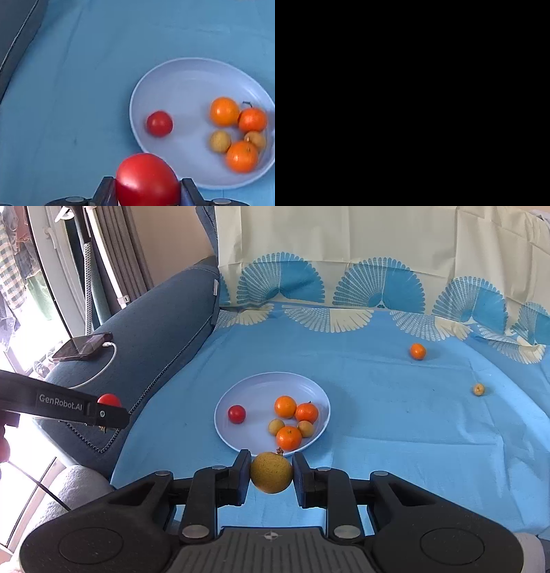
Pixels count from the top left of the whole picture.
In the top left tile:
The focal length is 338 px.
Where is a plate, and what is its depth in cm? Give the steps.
Pixel: (186, 82)
Edges: (144, 74), (270, 168)
Apparent size = sqrt((270 - 144)^2 + (168 - 74)^2) = 157 px
Real size: about 19.7 cm
Distance = focal length * real size / apparent size = 338 * 19.7 / 157 = 42.4 cm
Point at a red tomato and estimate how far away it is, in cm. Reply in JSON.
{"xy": [147, 193], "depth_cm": 13.0}
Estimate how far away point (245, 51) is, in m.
0.52
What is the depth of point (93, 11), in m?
0.53
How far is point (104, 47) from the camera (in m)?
0.48
